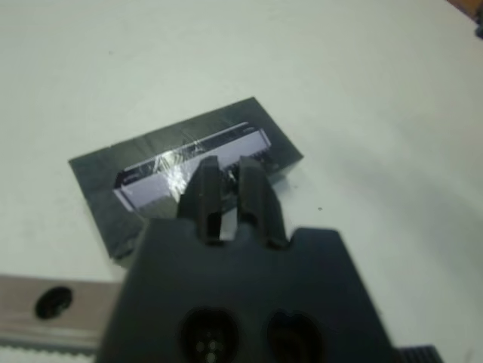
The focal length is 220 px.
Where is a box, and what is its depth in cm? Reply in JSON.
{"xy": [133, 181], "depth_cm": 10.4}
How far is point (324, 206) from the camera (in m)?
0.147
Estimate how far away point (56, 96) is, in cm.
14.6
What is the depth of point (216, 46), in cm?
20.6
